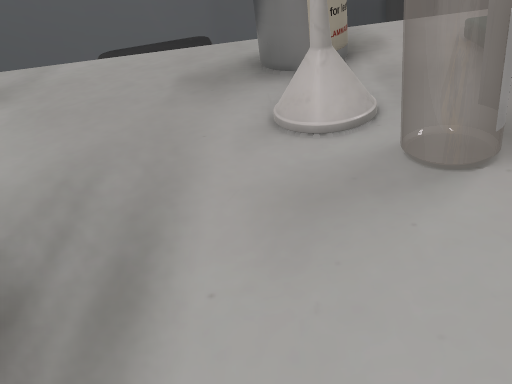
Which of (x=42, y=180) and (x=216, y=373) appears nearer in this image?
(x=216, y=373)

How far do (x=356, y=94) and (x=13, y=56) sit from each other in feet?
5.523

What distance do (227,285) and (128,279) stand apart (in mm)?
53

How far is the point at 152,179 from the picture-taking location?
342 mm

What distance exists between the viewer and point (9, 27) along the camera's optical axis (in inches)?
65.98

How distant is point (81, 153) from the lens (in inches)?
15.71

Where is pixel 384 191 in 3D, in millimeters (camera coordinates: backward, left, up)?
(-291, -76, 0)

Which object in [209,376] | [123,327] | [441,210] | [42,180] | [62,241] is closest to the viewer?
[209,376]

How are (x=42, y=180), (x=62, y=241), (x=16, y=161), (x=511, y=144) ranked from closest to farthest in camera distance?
(x=62, y=241) < (x=511, y=144) < (x=42, y=180) < (x=16, y=161)

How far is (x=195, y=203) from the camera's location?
30.6 cm

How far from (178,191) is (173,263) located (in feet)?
0.254

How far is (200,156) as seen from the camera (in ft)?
1.200

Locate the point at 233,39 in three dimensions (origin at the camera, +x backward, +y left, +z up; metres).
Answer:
(-1.706, 0.078, 0.530)

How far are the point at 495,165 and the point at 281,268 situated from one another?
0.157 metres

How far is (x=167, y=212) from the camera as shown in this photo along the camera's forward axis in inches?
11.84

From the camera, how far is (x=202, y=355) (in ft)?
0.653

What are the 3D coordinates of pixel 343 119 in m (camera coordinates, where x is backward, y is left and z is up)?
(-0.372, -0.066, 0.055)

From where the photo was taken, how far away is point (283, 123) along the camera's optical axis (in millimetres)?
389

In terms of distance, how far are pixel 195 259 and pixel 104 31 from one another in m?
1.622

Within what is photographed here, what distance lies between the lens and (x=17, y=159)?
405mm

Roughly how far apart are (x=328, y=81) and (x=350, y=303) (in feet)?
0.682

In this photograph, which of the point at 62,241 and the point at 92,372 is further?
the point at 62,241

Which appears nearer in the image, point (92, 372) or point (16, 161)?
point (92, 372)
